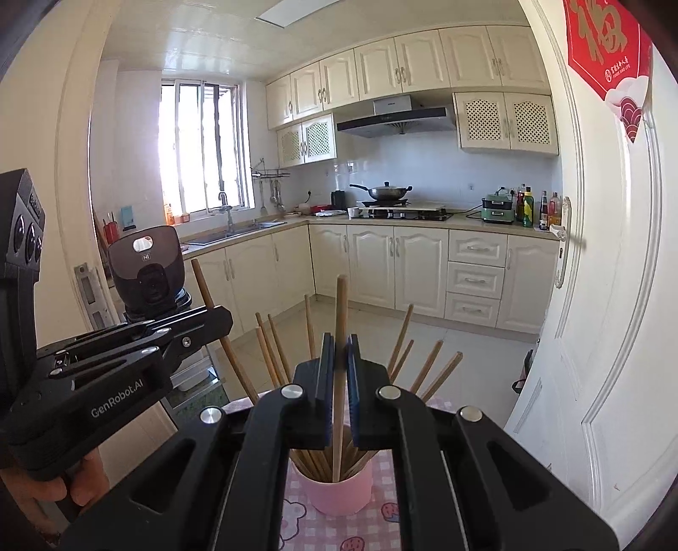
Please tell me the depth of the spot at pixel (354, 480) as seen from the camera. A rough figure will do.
The spot at pixel (354, 480) is at a depth of 0.2m.
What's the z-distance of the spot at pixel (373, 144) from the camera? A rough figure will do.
The camera sees the spot at pixel (373, 144) at a depth of 2.2m.
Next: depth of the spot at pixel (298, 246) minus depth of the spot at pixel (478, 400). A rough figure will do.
The depth offset of the spot at pixel (298, 246) relative to the spot at pixel (478, 400) is 1.1m.
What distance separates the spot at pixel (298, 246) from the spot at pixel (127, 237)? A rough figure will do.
Taking depth into account, the spot at pixel (298, 246) and the spot at pixel (127, 237) are 1.6m apart.
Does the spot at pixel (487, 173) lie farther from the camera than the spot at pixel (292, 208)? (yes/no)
no
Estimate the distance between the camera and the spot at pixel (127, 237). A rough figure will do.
The spot at pixel (127, 237) sits 0.6m from the camera.
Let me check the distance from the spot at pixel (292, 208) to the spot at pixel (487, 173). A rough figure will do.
The actual distance between the spot at pixel (292, 208) and the spot at pixel (487, 173) is close to 2.0m.
